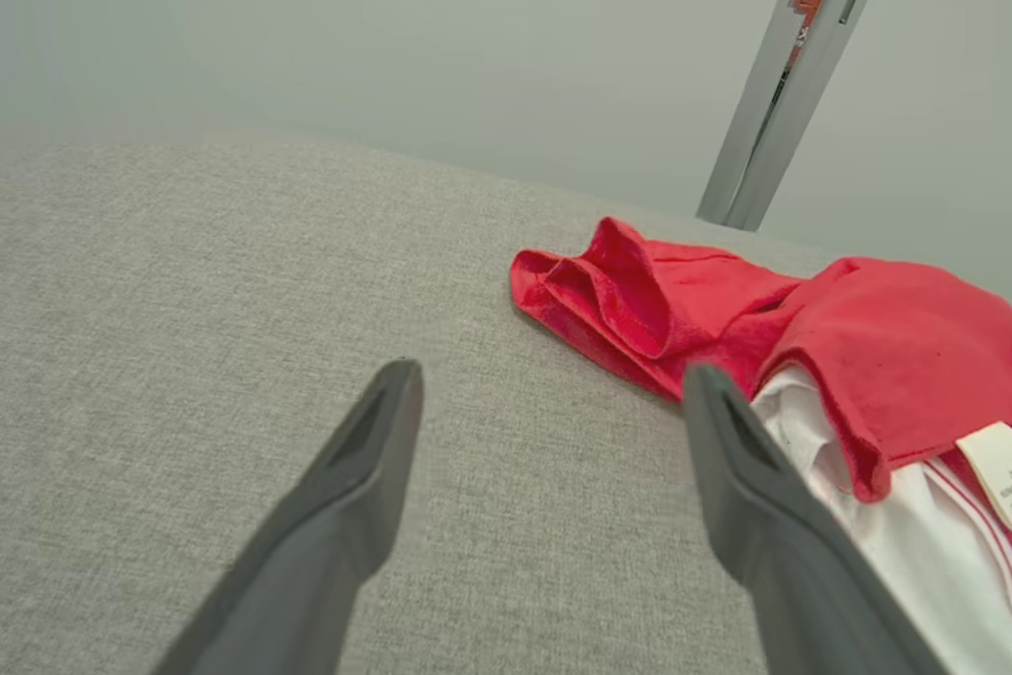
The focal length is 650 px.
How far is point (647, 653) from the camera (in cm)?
17.4
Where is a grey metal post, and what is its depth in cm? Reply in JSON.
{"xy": [813, 37], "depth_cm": 61.0}
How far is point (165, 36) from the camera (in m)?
0.653
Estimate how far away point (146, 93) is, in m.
0.686
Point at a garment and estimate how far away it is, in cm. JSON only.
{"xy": [944, 451], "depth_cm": 20.5}
